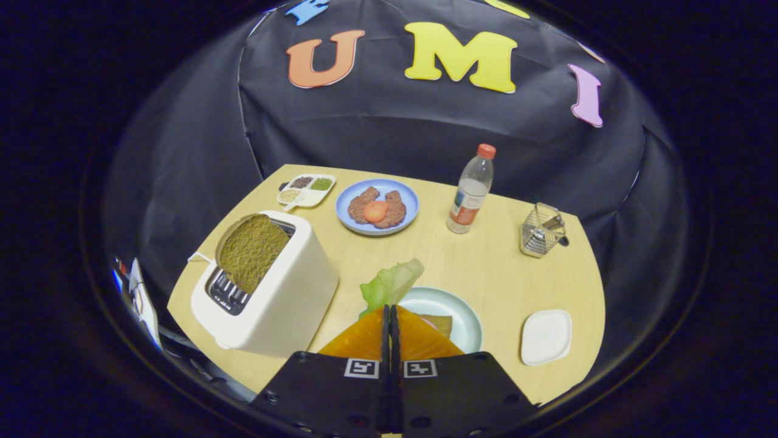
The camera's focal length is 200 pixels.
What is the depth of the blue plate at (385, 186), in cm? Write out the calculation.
Actual span: about 20.0 cm
Opposite edges: (335, 207), (418, 207)
Span in the image = 418 - 335 = 83 px
Distance from the camera = focal length * actual span / span in the image = 200 * 20.0 / 83 = 48.2 cm
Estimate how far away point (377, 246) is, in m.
0.402
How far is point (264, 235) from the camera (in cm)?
18.4
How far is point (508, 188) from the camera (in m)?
0.654
